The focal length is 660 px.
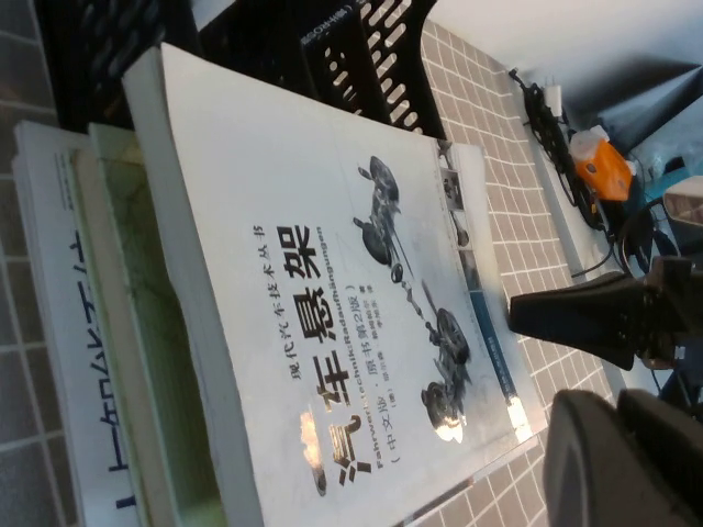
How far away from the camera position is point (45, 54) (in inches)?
15.35

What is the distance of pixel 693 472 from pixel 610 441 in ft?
0.036

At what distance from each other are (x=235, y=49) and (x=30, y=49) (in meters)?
0.119

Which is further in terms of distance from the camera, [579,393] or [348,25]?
[348,25]

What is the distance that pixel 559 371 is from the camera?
0.780 metres

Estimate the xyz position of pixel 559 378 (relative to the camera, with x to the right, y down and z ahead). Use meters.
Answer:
(0.246, 0.123, 0.773)

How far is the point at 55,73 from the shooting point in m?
0.386

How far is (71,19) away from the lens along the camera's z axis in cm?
38.5

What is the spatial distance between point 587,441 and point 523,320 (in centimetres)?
35.4

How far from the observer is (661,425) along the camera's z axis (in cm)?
9.6

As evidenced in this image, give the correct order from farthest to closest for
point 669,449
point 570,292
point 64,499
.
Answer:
point 570,292, point 64,499, point 669,449

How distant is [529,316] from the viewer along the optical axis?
0.433m

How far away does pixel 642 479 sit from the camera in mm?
82

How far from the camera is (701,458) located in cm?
8.6

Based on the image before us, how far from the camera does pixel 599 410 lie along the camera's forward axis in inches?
4.02

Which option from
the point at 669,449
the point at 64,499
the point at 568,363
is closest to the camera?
the point at 669,449

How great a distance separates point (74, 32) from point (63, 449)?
23.4cm

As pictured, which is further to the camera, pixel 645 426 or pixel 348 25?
pixel 348 25

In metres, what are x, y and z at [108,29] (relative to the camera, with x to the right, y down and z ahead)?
(-0.130, -0.132, 0.363)

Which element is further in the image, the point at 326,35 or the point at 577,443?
the point at 326,35

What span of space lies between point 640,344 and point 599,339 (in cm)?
2.4

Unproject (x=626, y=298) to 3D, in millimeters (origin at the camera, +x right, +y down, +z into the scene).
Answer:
(168, 15, 402)

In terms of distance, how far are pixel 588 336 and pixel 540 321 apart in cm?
3.0
